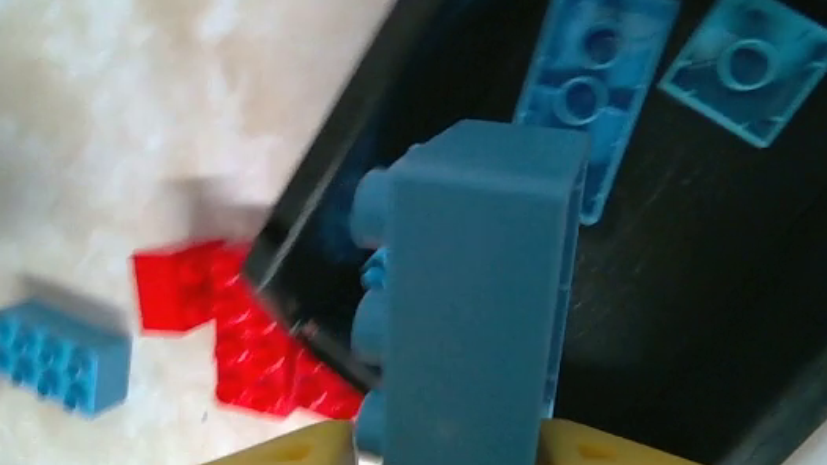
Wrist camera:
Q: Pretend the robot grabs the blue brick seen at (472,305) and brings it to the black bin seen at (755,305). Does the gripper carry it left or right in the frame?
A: right
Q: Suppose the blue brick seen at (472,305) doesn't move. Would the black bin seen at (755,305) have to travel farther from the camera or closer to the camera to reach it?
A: closer
